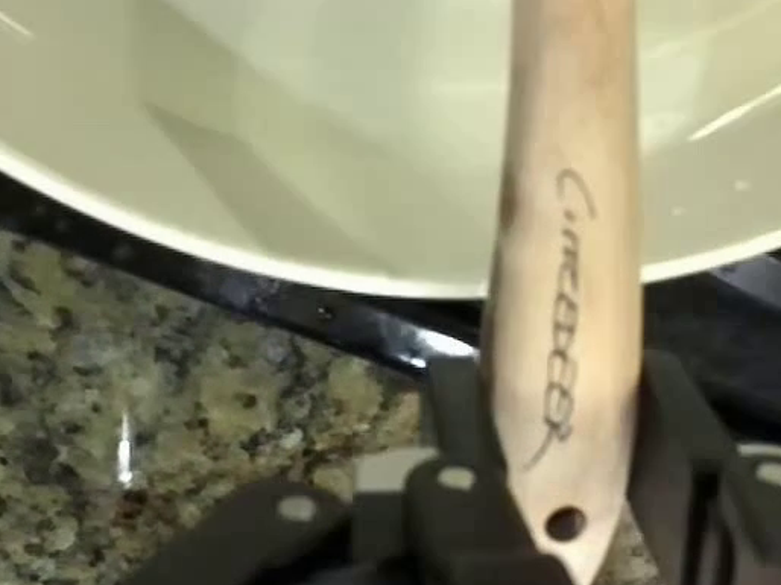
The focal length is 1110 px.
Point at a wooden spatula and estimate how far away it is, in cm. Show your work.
Pixel: (565, 289)
Edge pixels: (503, 179), (636, 186)
Span in the image = √((636 − 503)² + (186 − 179)²) = 133 px
Physical span ≈ 1.9 cm
Depth = focal length × physical span / span in the image = 1110 × 1.9 / 133 = 15.9 cm
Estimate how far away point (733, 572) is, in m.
0.12
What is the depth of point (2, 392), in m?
0.33
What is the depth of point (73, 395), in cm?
33.4
